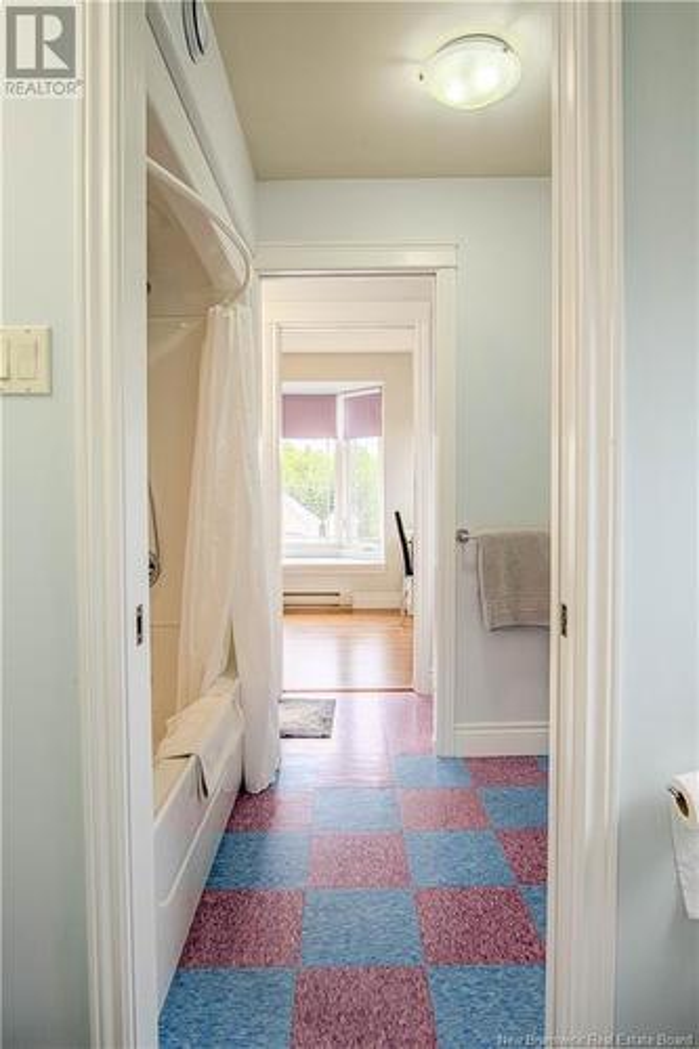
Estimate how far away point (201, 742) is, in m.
1.980
